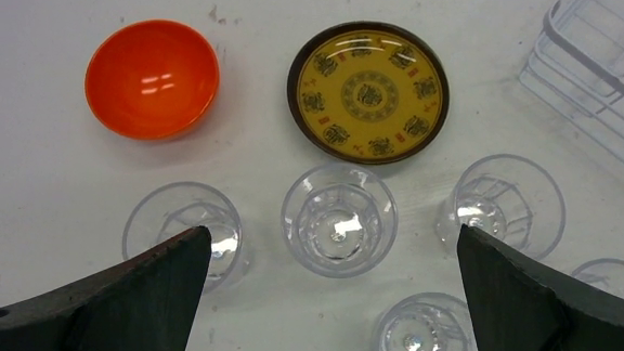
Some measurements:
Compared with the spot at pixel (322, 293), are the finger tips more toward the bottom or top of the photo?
Top.
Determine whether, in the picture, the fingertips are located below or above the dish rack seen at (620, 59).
Below.
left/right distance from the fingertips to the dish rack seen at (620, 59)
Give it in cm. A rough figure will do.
Right by 29 centimetres.
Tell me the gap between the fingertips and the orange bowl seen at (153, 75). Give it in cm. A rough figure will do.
About 32 centimetres.
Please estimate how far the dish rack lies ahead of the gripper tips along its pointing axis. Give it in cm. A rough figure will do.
About 31 centimetres.
